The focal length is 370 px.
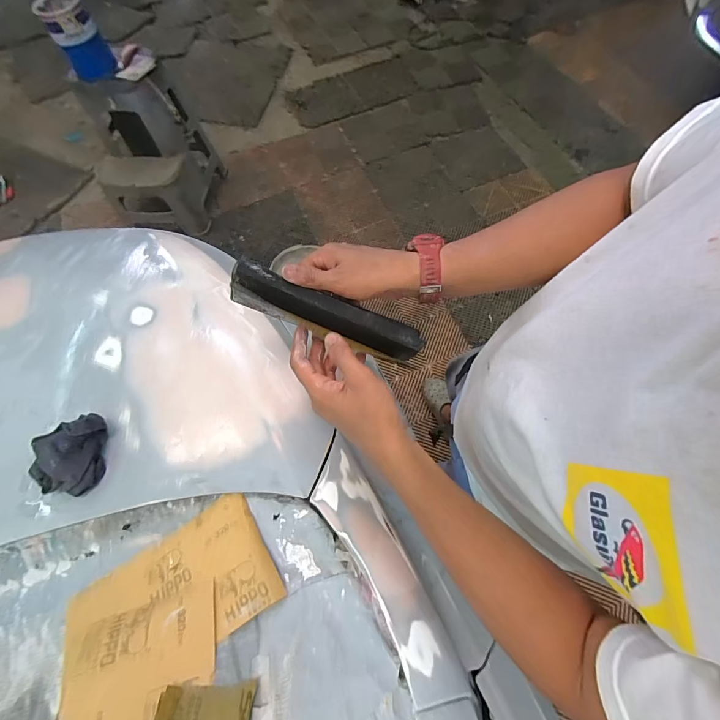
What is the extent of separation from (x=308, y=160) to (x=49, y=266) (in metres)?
1.71

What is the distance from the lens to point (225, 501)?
0.46 m

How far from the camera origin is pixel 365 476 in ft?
1.57

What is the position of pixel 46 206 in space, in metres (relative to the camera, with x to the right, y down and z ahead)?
(-1.630, -0.798, 1.901)

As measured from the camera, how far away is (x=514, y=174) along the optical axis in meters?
2.01

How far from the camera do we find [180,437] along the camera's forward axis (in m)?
0.51

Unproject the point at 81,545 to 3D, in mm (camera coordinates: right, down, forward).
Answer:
(-355, 237, 466)

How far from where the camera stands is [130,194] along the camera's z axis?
1.63m

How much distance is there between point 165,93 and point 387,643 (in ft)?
6.54

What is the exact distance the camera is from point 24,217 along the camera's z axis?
1.90 meters

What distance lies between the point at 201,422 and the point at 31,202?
231.8cm

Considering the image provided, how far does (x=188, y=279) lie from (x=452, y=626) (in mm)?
698

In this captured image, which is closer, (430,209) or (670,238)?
(670,238)

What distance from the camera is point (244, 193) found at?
2.05m

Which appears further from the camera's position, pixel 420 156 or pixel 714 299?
pixel 420 156

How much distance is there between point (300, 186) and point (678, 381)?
2118mm

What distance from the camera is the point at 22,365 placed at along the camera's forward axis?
0.58 meters

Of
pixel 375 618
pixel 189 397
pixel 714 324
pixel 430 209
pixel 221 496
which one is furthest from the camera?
pixel 430 209

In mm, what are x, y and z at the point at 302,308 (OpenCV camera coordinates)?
(-66, -59, 419)

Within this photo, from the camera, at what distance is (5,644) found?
40.7cm

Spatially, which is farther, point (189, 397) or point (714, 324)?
point (189, 397)

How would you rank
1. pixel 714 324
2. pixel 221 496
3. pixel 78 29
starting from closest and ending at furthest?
pixel 714 324, pixel 221 496, pixel 78 29

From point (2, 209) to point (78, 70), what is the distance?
105.7cm
